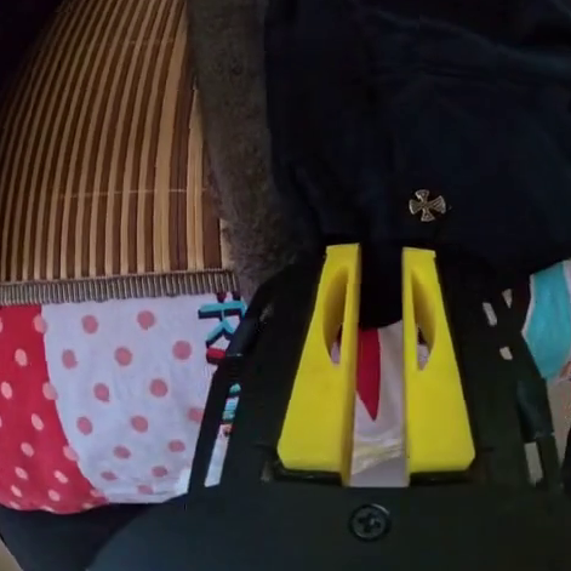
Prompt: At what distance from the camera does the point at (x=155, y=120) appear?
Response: 193 mm

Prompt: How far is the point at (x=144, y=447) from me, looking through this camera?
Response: 182 mm

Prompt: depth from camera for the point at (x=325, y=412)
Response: 73 mm

